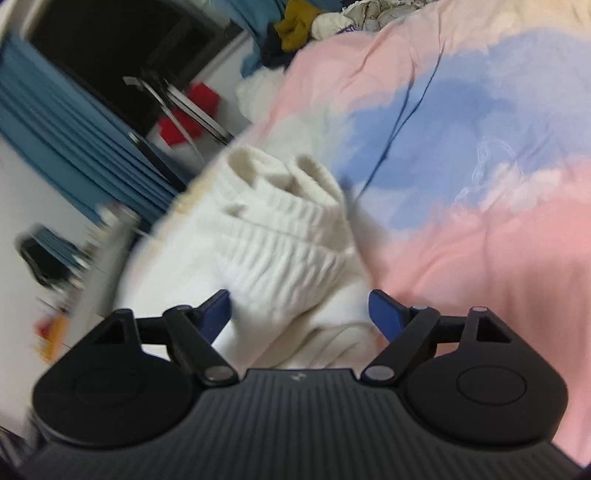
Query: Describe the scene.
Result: A black gripper with blue-tipped fingers is over a bed with a pastel pink, blue and yellow cover. A white knitted garment lies in front of it, and more clothes are piled at the far end. Blue curtains and a blurry, cluttered room are visible on the left.
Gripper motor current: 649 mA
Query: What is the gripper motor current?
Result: 649 mA
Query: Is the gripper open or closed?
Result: The gripper is open.
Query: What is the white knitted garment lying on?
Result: A pastel-coloured bed cover
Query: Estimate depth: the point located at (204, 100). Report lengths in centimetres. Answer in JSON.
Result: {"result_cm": 139.2}
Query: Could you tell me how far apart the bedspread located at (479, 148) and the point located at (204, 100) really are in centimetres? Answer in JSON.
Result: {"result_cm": 156.9}
